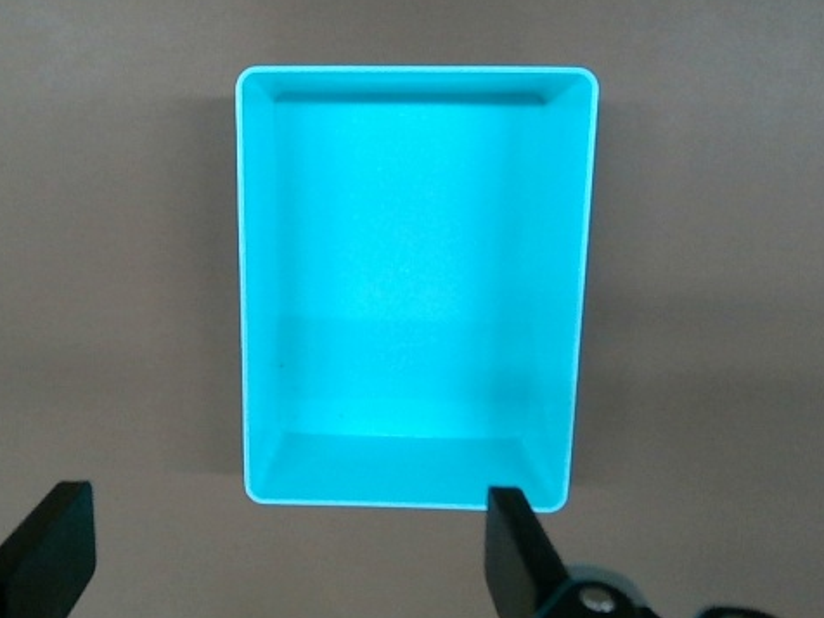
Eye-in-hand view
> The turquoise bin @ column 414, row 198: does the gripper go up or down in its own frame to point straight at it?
up
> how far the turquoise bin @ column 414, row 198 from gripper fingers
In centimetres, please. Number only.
41.2
